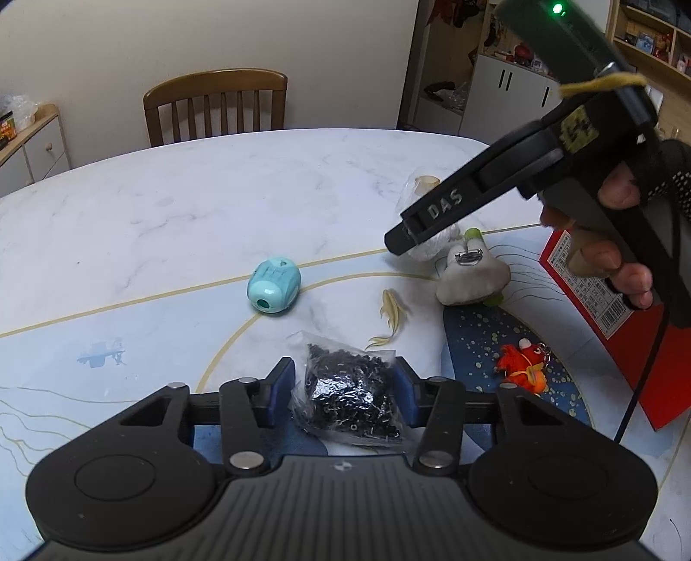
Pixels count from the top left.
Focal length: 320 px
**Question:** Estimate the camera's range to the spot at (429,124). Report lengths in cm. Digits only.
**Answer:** 258.2

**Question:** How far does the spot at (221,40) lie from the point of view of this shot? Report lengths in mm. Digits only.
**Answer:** 733

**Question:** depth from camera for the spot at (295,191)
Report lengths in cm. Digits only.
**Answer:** 30.6

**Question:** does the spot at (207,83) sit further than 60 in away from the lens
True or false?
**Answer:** False.

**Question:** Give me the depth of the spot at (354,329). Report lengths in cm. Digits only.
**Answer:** 19.6

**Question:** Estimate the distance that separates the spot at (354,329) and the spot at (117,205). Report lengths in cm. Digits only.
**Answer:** 27.2

